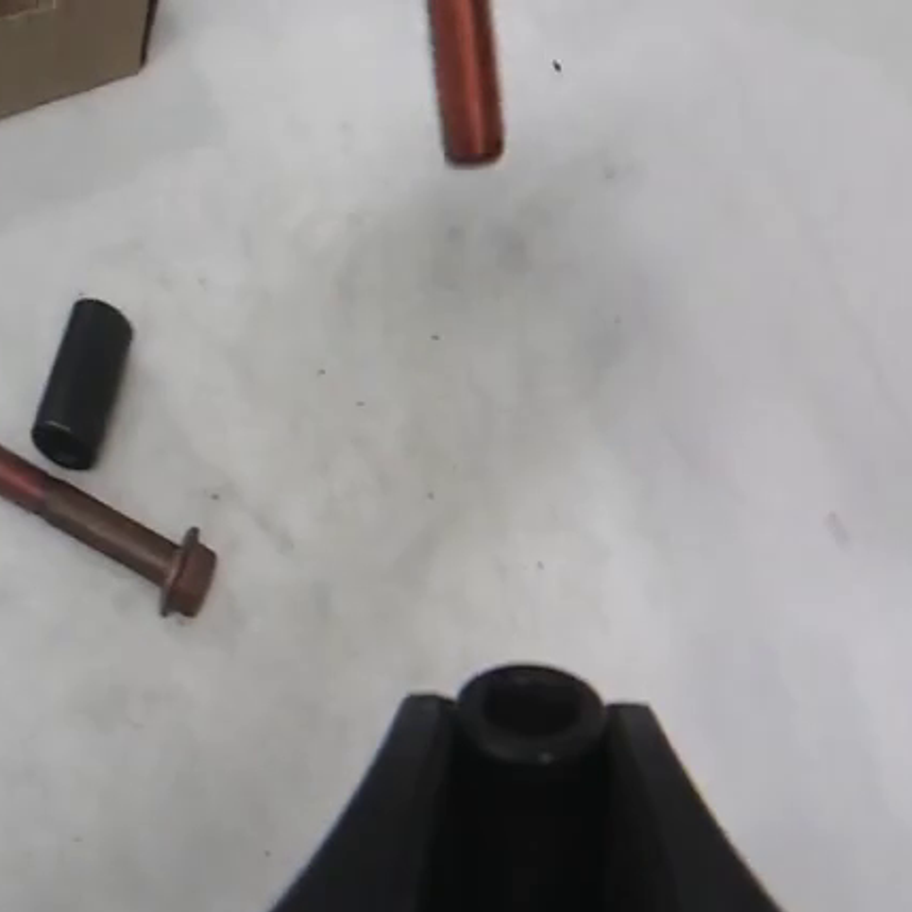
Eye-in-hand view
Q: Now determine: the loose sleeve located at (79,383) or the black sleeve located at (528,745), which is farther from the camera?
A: the loose sleeve
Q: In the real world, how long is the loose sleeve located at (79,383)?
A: 44 mm
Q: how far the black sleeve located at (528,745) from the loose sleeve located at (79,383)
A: 195 mm
